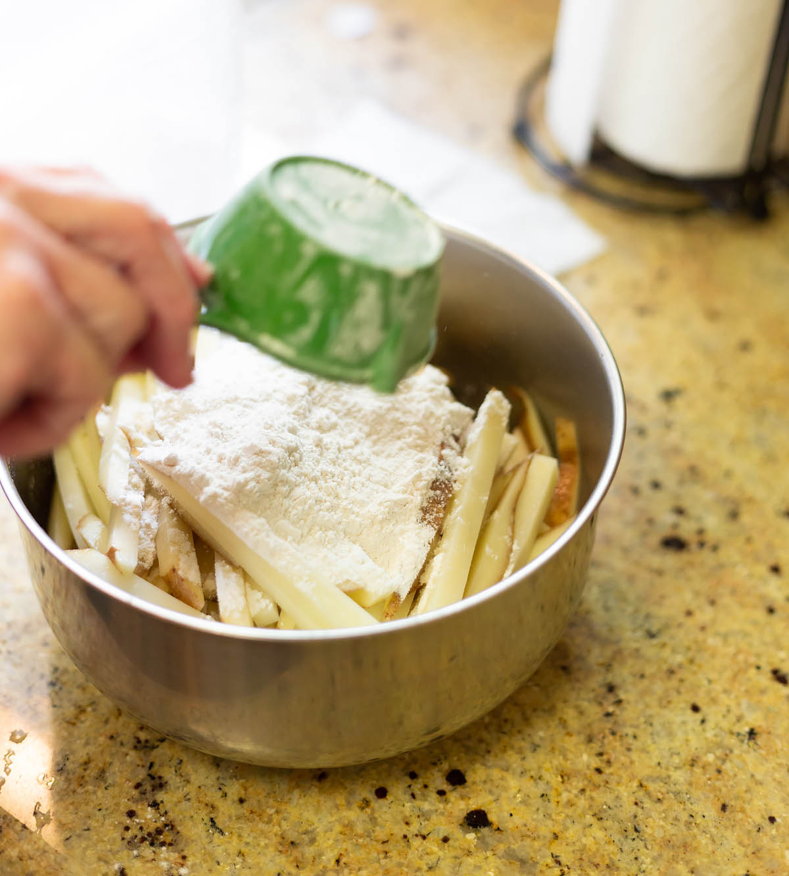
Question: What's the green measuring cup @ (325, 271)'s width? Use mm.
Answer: about 71 mm

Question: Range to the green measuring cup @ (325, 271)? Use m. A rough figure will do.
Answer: about 0.39 m

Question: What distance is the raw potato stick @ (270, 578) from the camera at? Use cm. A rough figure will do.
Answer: about 48 cm

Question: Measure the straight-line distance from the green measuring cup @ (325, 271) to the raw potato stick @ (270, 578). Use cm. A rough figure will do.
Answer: about 13 cm

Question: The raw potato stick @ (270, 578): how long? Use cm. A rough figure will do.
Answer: about 9 cm

